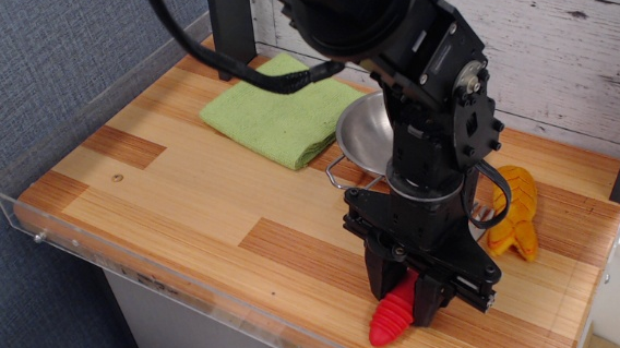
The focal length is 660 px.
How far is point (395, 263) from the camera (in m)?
0.406
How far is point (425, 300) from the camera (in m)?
0.378
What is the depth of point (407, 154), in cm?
32.6
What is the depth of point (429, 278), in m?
0.366
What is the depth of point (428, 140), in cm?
30.9
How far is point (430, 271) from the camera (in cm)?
37.4
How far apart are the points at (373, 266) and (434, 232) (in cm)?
5.7
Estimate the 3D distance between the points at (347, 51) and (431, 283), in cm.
17.6
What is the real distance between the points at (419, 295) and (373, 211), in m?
0.055
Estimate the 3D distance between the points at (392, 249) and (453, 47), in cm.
15.6
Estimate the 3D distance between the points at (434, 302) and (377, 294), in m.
0.050
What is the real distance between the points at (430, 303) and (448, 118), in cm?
11.4
